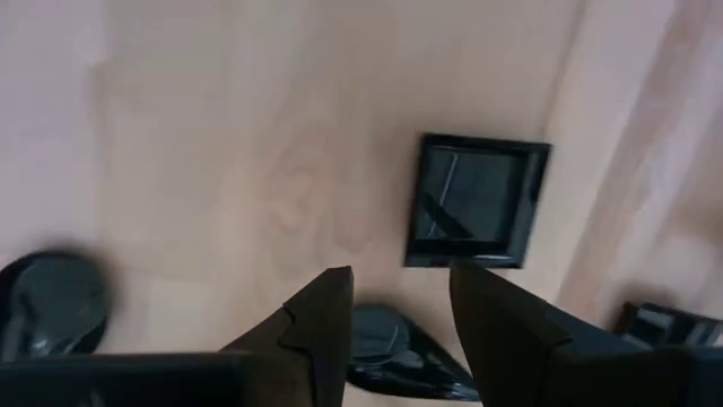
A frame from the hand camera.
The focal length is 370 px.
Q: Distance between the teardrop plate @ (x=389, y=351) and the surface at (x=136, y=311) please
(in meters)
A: 0.130m
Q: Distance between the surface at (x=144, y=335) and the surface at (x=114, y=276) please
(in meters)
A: 0.036m
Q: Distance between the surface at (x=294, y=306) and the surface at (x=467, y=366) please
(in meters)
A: 0.184m
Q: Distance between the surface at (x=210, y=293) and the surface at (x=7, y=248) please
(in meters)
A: 0.088m
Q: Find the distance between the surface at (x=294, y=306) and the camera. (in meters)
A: 0.075m
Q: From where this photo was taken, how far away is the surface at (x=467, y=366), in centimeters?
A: 22.4cm
